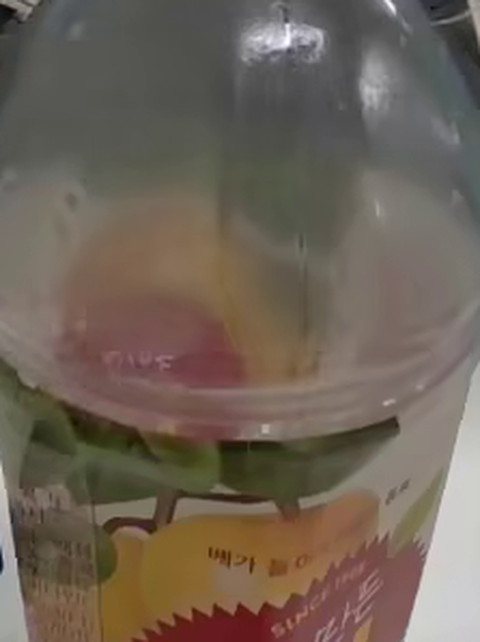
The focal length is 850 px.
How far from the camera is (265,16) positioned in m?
0.076

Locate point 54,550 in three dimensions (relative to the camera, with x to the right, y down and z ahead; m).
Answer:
(-0.022, 0.028, 0.107)

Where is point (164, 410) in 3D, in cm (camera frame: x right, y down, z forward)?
(-0.7, 0.9, 8.5)

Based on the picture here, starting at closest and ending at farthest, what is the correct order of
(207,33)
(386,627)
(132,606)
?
(207,33) → (132,606) → (386,627)

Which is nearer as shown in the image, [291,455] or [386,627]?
[291,455]

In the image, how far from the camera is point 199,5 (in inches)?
2.97

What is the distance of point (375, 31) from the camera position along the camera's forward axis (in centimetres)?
7.9

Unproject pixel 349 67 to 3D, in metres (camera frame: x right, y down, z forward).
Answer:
(0.010, -0.024, 0.078)

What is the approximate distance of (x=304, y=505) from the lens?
0.092 meters

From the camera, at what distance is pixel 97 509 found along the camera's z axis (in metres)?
0.097

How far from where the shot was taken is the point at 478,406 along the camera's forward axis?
0.972ft

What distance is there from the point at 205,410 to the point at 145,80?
0.105 feet

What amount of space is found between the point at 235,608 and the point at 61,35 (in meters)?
0.067

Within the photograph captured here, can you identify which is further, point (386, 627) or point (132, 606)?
point (386, 627)

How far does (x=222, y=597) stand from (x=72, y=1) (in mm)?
68

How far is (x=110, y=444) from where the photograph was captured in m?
0.089

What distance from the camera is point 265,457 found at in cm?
8.7

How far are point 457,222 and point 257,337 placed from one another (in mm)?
24

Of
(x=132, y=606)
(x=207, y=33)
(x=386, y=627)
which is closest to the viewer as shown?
(x=207, y=33)

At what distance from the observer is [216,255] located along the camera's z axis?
0.079 meters

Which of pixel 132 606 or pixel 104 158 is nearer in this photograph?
pixel 104 158

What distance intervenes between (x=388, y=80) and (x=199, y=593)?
0.205ft

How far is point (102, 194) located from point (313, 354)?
0.025 m
